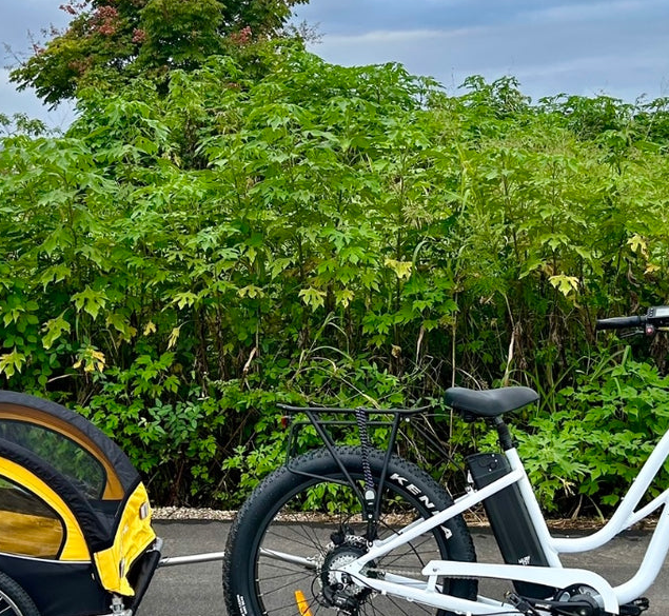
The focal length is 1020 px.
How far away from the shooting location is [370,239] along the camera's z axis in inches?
200

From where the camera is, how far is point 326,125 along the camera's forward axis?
594 cm

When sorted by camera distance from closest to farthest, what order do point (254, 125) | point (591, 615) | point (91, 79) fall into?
point (591, 615) → point (254, 125) → point (91, 79)

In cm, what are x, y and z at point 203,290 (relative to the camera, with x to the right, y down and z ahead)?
(-67, -9, 522)

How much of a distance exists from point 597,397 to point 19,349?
2997 mm

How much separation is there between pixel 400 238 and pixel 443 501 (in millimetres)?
2206

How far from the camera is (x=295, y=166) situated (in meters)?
5.11

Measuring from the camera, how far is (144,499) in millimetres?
3736

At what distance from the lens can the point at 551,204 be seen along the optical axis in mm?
5046

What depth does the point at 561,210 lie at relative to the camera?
16.5 feet

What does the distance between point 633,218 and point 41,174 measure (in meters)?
2.99

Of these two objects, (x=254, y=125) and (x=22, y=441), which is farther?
(x=254, y=125)

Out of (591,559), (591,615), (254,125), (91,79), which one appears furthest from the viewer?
(91,79)

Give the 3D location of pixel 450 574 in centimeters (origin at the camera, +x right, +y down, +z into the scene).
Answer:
(38, 86, 328)

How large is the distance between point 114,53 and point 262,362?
1947 cm

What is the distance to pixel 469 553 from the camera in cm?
333

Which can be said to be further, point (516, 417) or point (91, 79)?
point (91, 79)

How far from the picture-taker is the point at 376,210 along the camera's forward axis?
5266 millimetres

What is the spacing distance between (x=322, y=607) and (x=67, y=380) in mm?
2527

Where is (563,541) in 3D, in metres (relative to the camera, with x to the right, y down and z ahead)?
(0.75, 0.77, 3.32)

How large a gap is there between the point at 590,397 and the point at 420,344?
3.00 feet

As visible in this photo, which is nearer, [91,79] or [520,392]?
[520,392]

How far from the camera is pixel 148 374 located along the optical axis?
17.5 ft
